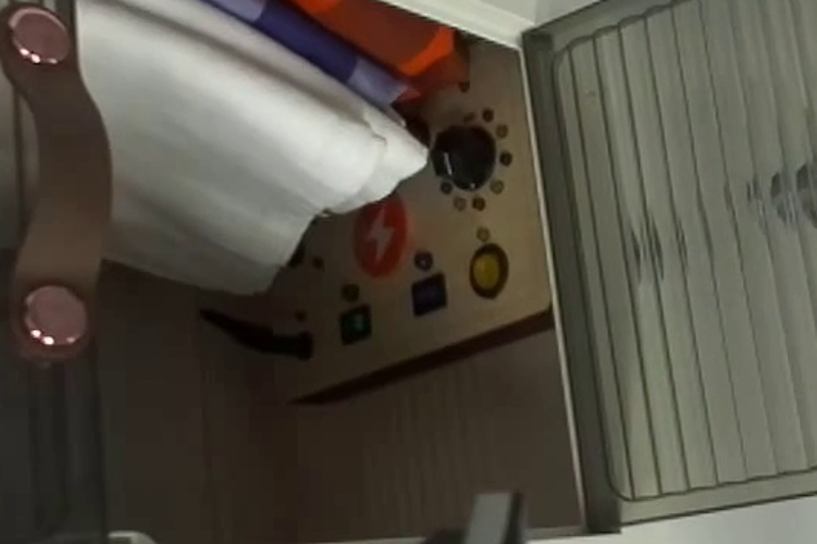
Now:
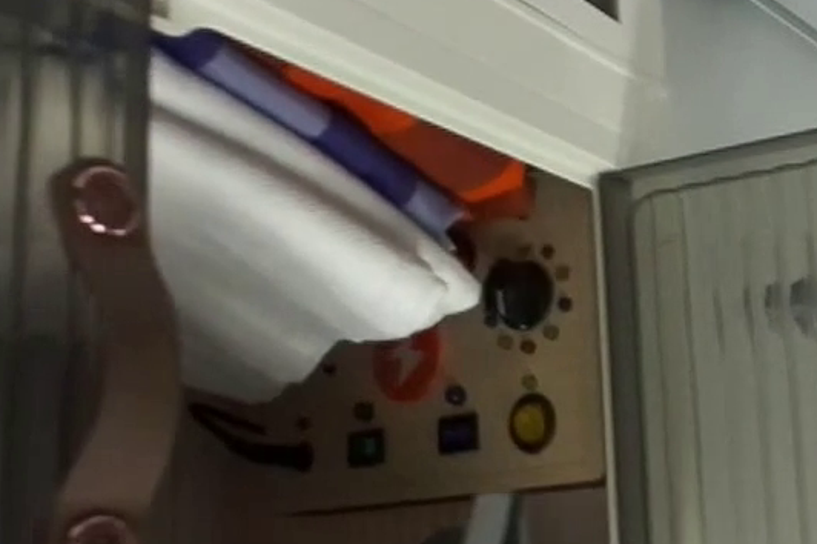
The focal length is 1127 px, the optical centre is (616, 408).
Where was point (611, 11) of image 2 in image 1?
out of view
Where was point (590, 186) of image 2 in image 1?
[515, 45]
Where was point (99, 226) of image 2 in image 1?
[34, 57]
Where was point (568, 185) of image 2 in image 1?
[496, 47]
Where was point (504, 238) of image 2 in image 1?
[451, 111]
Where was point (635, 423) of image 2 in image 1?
[571, 251]
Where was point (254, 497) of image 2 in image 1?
[268, 387]
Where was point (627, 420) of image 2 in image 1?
[564, 249]
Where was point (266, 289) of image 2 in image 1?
[232, 166]
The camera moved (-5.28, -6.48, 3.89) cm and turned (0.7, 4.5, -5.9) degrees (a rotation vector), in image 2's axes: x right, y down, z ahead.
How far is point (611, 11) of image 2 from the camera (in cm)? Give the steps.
Same point in image 1: out of view, so can't triangulate
Depth by eye ~ 42.3 cm
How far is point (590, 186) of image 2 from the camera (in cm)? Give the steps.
Same point in image 1: (515, 45)
Lens distortion: small
With the camera's turn undone = (515, 45) rotated by (-0.7, -4.5, 5.9) degrees = (463, 44)
Disparity in y = 44 - 186 = -142 px
Pixels from centre = 44 - 408 = -364 px
Depth = (focal length * move down - pixels from centre * move ahead) / disparity = (1127 * (-6.48) - (-364) * 3.89) / (-142) = (-7302.96 - (-1415.96)) / (-142) = -5887 / (-142) = 41.5 cm
